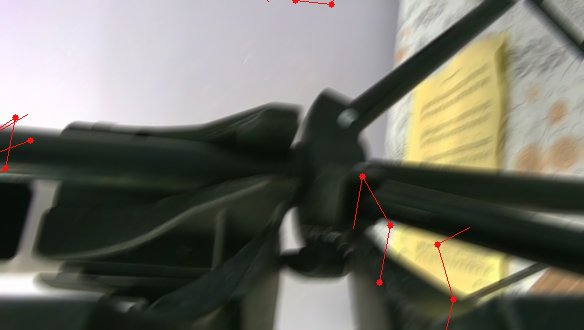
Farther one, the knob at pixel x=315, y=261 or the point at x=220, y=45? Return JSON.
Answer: {"value": "point at x=220, y=45"}
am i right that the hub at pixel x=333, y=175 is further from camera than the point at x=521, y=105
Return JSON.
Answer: {"value": false}
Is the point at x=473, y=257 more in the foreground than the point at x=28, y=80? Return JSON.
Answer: {"value": true}
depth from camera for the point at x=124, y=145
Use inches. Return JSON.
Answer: {"value_in": 6.0}
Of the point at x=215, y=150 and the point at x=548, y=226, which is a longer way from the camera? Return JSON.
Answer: {"value": "point at x=215, y=150"}
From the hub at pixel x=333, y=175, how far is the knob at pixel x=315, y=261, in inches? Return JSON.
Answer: {"value_in": 1.3}
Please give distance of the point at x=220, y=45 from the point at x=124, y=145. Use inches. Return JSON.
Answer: {"value_in": 23.8}
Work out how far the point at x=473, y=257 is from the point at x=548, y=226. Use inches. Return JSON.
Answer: {"value_in": 12.9}
